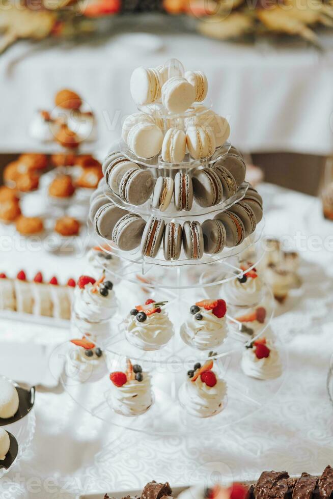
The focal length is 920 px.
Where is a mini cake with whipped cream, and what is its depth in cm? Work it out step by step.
Pixel: (131, 390)
Opposite edges: (129, 359), (132, 415)
Size in pixels = sqrt((132 - 129)^2 + (415 - 359)^2) = 56 px
Real size ≈ 6.6 cm
Distance from the camera = focal length * real size / size in pixels = 920 * 6.6 / 56 = 108.4 cm
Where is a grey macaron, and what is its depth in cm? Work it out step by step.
Pixel: (152, 237)
Opposite edges: (147, 256), (157, 217)
Size in pixels = sqrt((157 - 147)^2 + (256 - 217)^2) = 40 px
Real size ≈ 4.2 cm
Distance from the camera = focal length * real size / size in pixels = 920 * 4.2 / 40 = 96.6 cm
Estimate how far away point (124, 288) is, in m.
1.19
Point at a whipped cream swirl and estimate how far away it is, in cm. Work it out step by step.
Pixel: (149, 330)
Opposite edges: (127, 333), (173, 328)
Size in pixels = sqrt((173 - 127)^2 + (333 - 328)^2) = 46 px
Real size ≈ 5.2 cm
Distance from the camera = focal length * real size / size in pixels = 920 * 5.2 / 46 = 104.0 cm
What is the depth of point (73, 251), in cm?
138.7
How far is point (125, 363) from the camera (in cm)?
108.4
